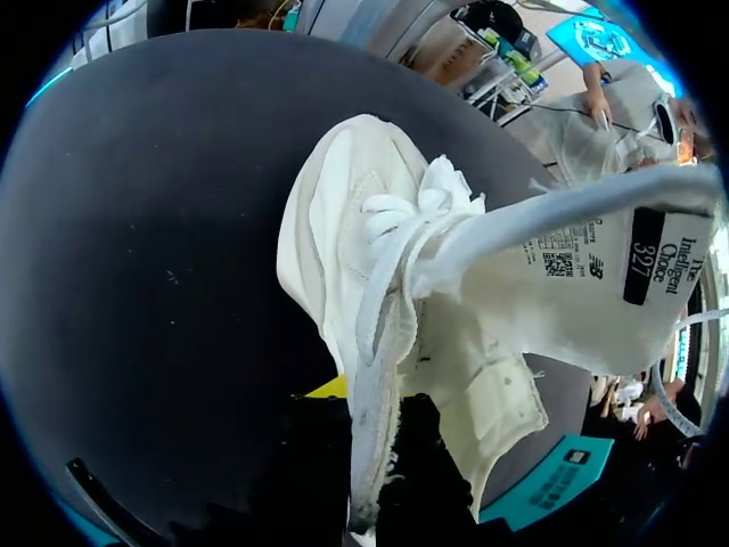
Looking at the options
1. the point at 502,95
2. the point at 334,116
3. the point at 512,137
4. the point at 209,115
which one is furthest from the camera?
the point at 502,95

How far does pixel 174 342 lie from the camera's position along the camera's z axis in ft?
0.366

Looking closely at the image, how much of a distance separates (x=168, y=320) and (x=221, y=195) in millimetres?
90

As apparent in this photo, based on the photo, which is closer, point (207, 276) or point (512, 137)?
point (207, 276)

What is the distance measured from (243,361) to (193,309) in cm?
4.5

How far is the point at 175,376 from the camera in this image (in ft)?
0.353

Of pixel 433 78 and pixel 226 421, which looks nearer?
pixel 226 421

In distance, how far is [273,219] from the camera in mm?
151

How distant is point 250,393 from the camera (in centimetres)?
12.6

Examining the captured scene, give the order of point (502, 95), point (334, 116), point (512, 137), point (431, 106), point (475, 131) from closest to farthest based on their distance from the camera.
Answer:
point (334, 116) < point (431, 106) < point (475, 131) < point (512, 137) < point (502, 95)

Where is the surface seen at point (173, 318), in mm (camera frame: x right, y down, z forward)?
(-116, 24, 114)

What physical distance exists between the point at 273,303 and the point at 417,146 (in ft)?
0.677

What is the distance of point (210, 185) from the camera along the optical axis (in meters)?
0.135

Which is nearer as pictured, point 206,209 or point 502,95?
point 206,209

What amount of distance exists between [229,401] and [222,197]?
13.3cm

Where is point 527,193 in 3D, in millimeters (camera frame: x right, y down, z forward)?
(288, -150, 327)

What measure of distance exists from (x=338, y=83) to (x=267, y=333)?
0.254 meters

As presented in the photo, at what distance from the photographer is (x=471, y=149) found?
26.8cm

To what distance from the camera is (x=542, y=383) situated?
26.5 cm

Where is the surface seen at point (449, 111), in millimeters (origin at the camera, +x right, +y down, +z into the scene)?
(126, -243, 270)

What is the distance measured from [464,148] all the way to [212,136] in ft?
0.933

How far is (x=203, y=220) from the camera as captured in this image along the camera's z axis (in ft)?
0.428

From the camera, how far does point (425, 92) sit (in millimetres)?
257
